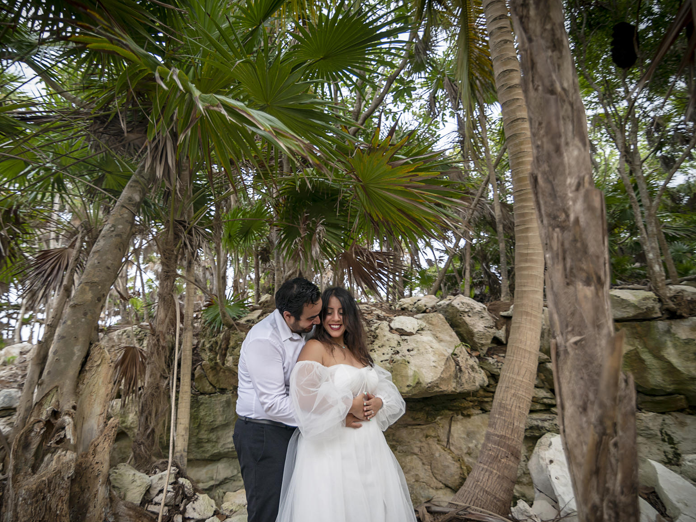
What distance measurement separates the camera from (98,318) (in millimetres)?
2810

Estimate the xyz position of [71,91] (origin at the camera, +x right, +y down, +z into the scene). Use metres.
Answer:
(-2.19, -1.34, 2.89)

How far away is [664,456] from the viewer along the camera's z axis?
168 inches

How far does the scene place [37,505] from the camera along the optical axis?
204cm

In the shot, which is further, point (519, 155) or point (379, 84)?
point (379, 84)

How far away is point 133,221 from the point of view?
3.05 metres

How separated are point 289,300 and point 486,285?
243 inches

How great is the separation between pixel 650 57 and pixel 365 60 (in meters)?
4.89

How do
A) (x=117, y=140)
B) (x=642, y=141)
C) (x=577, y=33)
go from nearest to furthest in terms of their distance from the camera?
(x=117, y=140)
(x=577, y=33)
(x=642, y=141)

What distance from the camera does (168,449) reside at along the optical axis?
3.70 metres

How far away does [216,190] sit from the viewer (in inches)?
155

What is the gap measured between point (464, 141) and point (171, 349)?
4.10 metres

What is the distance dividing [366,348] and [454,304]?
287cm

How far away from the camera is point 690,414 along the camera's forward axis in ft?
14.7

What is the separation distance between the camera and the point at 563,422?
1381mm

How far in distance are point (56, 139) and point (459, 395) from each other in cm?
496

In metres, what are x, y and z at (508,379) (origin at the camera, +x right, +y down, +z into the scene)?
(1.16, 0.87, 2.86)

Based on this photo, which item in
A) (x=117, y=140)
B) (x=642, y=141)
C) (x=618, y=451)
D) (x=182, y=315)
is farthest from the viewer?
(x=642, y=141)

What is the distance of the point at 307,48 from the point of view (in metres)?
3.35

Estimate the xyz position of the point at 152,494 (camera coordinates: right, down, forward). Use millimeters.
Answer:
(-1625, 1937, 2943)

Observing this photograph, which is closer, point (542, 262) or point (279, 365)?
point (279, 365)

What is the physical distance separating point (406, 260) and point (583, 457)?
396 cm
